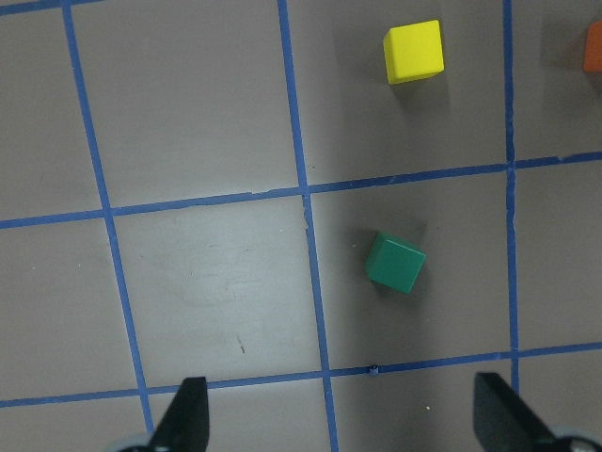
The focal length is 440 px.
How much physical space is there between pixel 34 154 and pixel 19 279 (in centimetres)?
15.6

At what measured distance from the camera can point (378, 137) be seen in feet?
1.641

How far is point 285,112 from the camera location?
496 mm

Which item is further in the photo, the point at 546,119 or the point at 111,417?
the point at 111,417

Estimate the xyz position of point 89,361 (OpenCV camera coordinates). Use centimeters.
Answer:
(-27.4, 17.1, 55.9)

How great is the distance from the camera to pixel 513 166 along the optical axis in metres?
0.505

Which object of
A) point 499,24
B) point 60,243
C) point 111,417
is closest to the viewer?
point 499,24

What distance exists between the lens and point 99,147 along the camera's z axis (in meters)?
0.506

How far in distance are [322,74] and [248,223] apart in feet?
0.623

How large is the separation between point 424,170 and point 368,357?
24.2cm

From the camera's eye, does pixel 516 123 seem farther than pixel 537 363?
No

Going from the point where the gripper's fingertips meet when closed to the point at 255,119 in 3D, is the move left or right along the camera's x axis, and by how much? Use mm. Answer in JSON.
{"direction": "left", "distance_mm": 67}

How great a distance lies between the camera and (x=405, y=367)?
1.823 ft

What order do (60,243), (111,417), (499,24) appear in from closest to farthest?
1. (499,24)
2. (60,243)
3. (111,417)

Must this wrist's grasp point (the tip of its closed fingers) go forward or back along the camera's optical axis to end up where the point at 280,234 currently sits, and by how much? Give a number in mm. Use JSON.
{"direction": "forward", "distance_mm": 363}

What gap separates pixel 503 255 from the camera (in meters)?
0.526

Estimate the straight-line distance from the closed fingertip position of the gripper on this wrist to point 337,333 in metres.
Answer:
0.396

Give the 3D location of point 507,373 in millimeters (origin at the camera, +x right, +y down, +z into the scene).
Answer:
(260, 186, 556)

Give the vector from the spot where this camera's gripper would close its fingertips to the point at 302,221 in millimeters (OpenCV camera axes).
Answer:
(-14, -65, 360)

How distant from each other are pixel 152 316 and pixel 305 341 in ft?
0.634

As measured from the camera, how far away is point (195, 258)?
1.741 feet

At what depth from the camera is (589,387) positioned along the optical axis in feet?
1.831

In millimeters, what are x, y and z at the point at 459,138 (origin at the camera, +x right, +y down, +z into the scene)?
(178, -102, 499)

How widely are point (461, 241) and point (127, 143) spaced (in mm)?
409

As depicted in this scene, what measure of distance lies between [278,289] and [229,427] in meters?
0.203

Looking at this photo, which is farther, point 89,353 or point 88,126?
point 89,353

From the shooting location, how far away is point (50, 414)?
57.5 centimetres
